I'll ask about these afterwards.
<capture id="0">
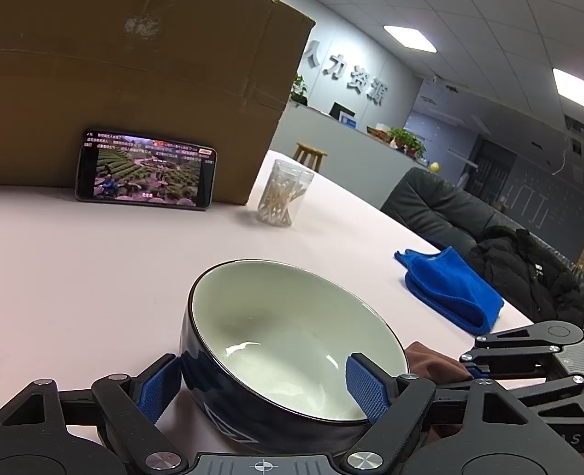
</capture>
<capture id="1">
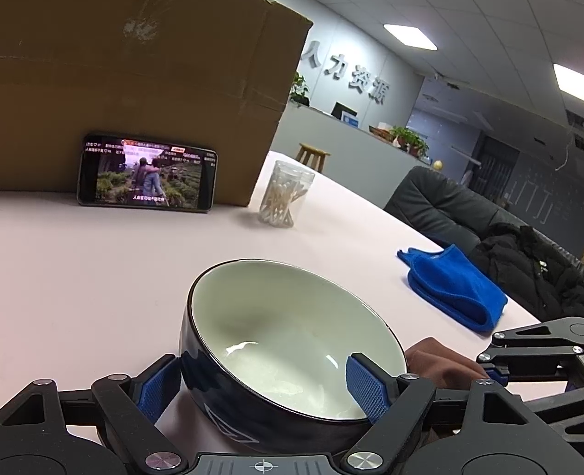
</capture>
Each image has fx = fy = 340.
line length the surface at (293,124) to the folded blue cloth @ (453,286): 136 inches.
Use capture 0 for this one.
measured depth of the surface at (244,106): 15 inches.
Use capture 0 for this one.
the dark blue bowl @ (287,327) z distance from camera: 8 inches.
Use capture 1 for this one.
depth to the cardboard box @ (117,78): 12 inches.
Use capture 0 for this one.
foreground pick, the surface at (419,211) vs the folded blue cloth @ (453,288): The folded blue cloth @ (453,288).
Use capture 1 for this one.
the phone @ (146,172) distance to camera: 14 inches.
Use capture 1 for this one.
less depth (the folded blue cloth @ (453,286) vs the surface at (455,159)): The folded blue cloth @ (453,286).
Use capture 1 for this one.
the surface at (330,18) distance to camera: 154 inches.
